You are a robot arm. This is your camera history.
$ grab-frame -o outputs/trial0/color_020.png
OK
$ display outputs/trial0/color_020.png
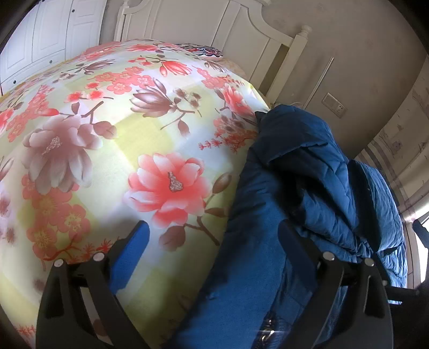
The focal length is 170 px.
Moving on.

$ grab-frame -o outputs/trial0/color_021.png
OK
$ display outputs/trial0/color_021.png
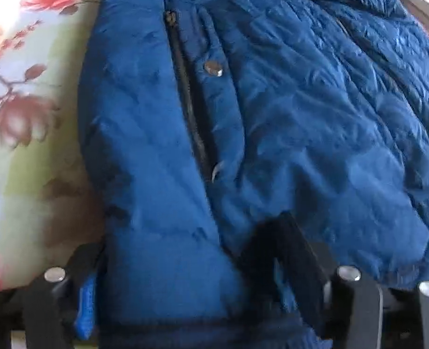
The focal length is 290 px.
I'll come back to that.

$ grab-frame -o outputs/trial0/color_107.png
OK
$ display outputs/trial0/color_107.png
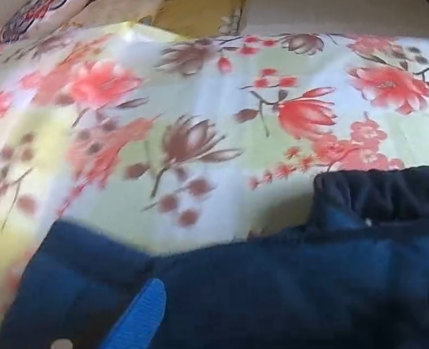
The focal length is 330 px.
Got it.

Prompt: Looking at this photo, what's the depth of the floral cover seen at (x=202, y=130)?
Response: 27.5 cm

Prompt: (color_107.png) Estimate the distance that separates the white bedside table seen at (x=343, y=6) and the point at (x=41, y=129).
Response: 73.1 cm

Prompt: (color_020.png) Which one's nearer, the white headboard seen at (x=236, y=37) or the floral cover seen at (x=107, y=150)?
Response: The floral cover

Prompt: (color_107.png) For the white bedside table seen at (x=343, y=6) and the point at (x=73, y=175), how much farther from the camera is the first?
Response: 43.9 cm

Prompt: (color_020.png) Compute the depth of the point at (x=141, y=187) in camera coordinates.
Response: 13.4 cm

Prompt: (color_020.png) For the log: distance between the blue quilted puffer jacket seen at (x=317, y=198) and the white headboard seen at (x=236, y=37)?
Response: 104.0 cm

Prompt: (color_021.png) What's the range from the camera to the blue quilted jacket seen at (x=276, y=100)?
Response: 16.6 cm

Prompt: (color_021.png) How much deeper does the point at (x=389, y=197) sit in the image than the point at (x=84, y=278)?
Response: 6.0 cm

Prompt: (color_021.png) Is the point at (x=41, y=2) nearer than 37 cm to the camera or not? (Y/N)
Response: Y

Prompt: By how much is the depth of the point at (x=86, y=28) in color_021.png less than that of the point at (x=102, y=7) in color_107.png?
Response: 51.8 cm

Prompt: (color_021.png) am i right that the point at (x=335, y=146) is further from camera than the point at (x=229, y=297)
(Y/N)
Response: Y

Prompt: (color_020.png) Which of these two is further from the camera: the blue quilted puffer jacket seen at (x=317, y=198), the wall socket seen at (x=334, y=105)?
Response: The wall socket

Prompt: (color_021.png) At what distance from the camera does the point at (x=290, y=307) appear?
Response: 10.4 cm

